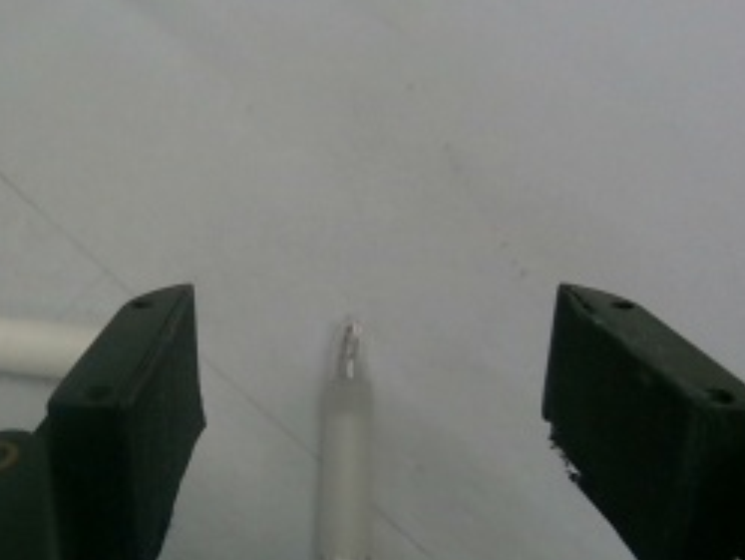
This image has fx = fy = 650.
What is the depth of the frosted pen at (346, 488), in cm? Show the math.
Physical span ≈ 1.1 cm
Opposite edges: (322, 487), (370, 489)
Apparent span = √((370 − 322)² + (489 − 487)²) = 48 px
Depth = focal length × physical span ÷ apparent span = 650 × 1.1 ÷ 48 = 14.9 cm
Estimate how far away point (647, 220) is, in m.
0.176
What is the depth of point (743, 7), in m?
0.198
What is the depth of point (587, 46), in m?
0.192
